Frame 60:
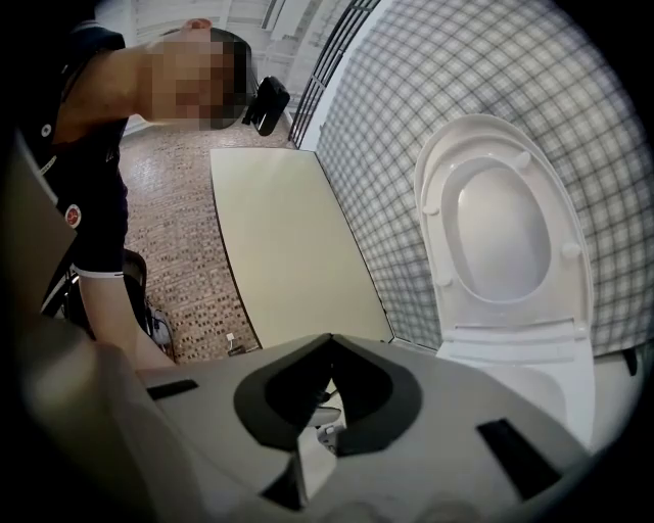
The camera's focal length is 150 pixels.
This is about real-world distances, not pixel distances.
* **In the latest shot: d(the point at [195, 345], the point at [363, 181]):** 277 cm
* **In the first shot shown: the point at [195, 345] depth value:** 162 cm
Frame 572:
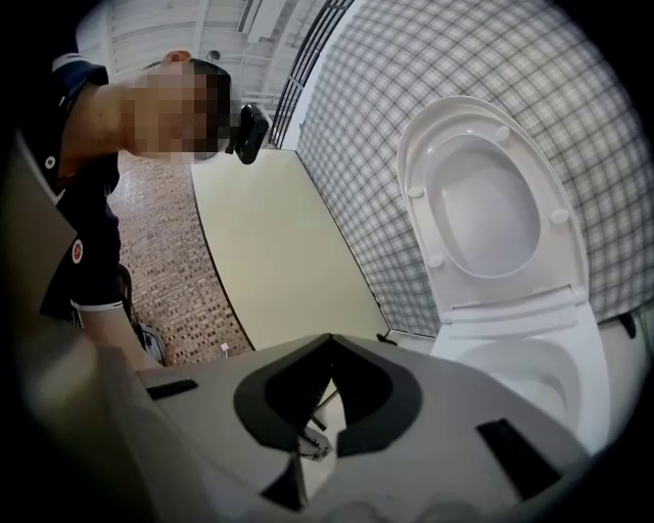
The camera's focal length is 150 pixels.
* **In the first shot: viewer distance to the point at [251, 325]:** 73 cm
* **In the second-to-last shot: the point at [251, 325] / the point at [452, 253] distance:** 89 cm
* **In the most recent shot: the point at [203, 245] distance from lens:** 195 cm
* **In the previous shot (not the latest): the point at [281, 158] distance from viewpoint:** 104 cm
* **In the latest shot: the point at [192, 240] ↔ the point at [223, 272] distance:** 193 cm
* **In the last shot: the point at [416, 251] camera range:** 67 cm
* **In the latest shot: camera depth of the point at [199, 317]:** 170 cm
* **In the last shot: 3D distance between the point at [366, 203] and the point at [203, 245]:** 235 cm
